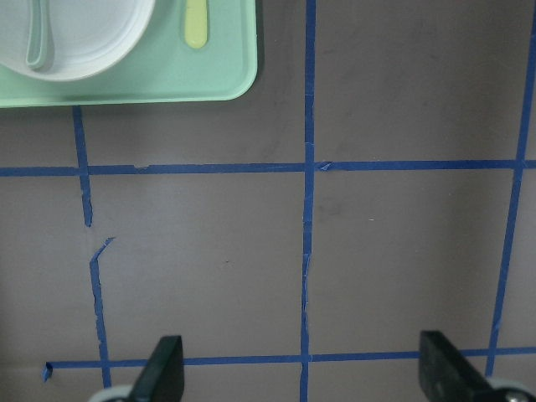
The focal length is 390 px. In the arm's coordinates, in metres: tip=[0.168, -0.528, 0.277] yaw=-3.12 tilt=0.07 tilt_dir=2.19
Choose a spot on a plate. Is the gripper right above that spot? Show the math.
Plate: pixel (83, 33)
Going straight down, the gripper lands at: (272, 214)
Gap right in the picture ~ -0.181 m
Gap up in the picture ~ 0.189 m
Picture right, in the arm's axes = (cos(yaw), sin(yaw)) = (cos(-3.12), sin(-3.12)) = (-1.000, -0.022)
Picture up, in the arm's axes = (-sin(yaw), cos(yaw)) = (0.022, -1.000)
Move = gap right * picture right + gap up * picture up = -0.181 * (-1.000, -0.022) + 0.189 * (0.022, -1.000) = (0.185, -0.185) m
Target = tip + move = (0.168, -0.528) + (0.185, -0.185) = (0.353, -0.713) m
Length of the move = sqrt(0.185**2 + (-0.185)**2) = 0.262 m
Lined up (within 0.02 m)? 0.262 >= 0.02, so no
